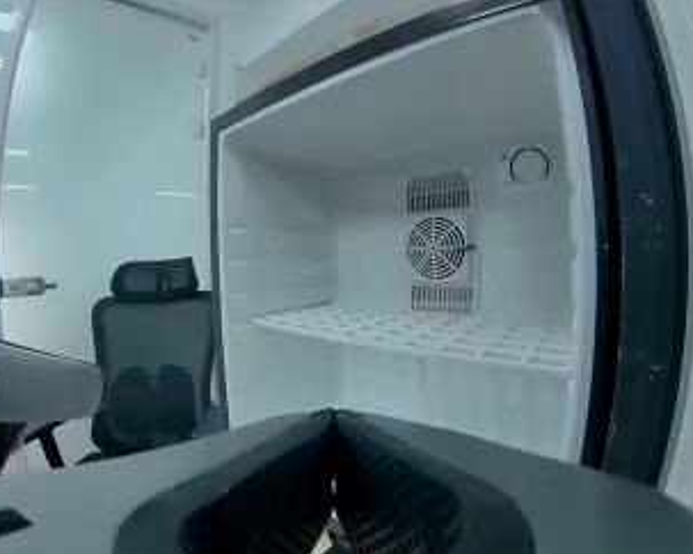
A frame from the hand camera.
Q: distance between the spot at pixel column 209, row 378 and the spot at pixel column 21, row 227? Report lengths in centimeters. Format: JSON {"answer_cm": 91.6}
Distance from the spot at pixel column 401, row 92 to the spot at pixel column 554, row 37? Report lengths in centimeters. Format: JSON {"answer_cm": 14.2}
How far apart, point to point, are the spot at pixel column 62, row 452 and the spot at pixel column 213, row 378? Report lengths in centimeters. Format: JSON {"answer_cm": 73.5}
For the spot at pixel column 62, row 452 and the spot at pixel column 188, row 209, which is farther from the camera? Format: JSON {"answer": "spot at pixel column 188, row 209"}
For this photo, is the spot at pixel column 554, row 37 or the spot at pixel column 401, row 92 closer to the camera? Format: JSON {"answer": "spot at pixel column 554, row 37"}
